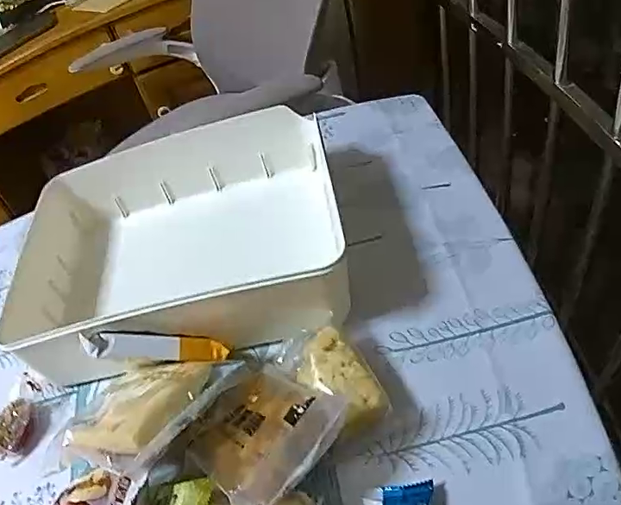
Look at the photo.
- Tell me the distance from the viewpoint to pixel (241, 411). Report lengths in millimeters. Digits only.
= 349
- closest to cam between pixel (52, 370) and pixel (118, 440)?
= pixel (118, 440)
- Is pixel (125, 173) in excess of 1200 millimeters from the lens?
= no
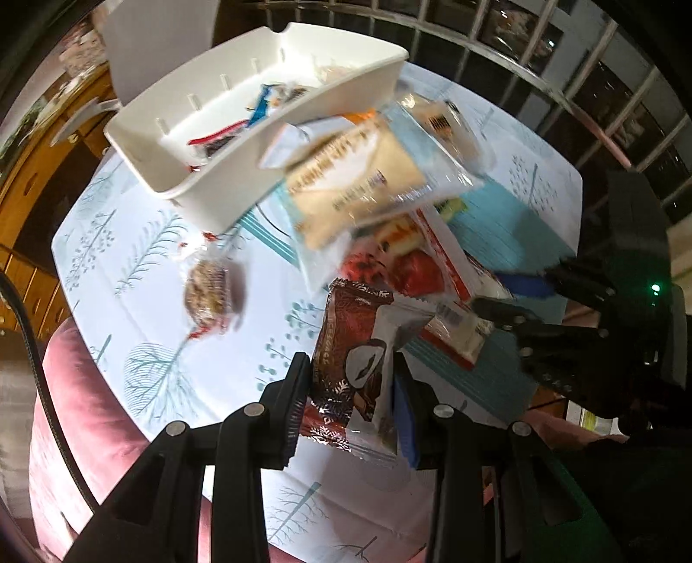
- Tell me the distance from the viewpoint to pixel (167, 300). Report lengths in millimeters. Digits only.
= 235
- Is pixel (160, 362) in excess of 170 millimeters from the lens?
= yes
